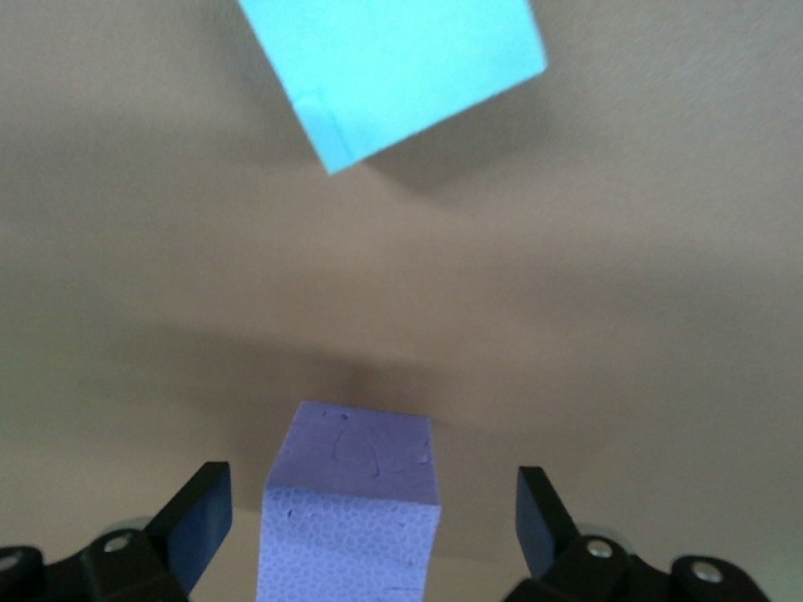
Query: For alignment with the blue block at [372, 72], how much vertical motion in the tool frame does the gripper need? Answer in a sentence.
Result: In the tool frame, the up-or-down offset from the tool line to the blue block at [372, 72] is 12.0cm up.
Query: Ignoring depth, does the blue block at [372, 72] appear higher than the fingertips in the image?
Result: Yes.
